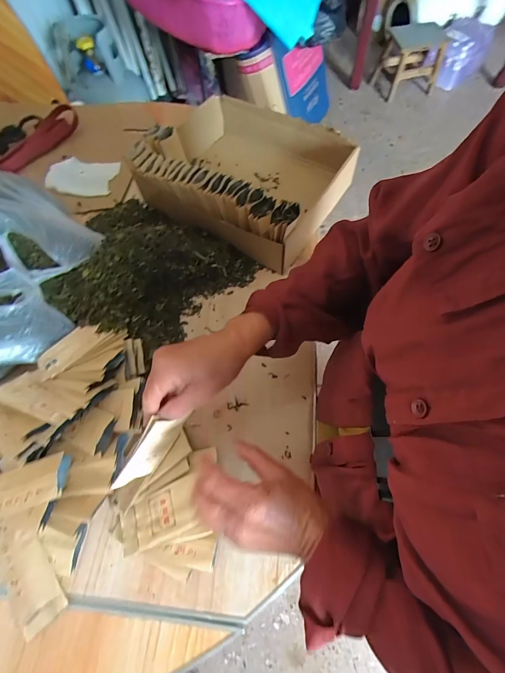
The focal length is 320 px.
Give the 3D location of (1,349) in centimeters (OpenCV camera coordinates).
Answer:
(-33.6, 1.7, 44.7)

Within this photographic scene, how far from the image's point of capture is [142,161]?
0.551 metres

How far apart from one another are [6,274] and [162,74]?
142.5 cm

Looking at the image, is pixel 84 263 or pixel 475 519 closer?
pixel 475 519

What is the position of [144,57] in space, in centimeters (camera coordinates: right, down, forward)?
(-44.1, -114.0, 132.4)

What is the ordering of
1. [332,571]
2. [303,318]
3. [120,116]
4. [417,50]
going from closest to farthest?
[332,571], [303,318], [120,116], [417,50]

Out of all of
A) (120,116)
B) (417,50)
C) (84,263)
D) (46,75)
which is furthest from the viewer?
(417,50)

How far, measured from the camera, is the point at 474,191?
0.179 meters

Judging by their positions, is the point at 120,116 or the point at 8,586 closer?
the point at 8,586

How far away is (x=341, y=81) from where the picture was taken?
1984mm

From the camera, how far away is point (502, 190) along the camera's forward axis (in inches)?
6.66

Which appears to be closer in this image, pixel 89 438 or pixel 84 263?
pixel 89 438

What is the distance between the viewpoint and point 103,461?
16.07 inches

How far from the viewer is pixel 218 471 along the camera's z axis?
0.285m

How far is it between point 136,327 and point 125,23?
1.354 metres

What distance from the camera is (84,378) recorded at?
0.424m

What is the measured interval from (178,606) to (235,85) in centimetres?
145.7

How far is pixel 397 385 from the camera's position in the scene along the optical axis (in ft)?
0.695

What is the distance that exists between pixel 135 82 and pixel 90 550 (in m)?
1.618

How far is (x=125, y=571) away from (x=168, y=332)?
31.2 centimetres

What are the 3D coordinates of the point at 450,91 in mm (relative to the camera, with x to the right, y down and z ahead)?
(1247, -1537, 1960)

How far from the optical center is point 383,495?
0.257 m

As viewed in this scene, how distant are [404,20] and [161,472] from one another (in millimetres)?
2707
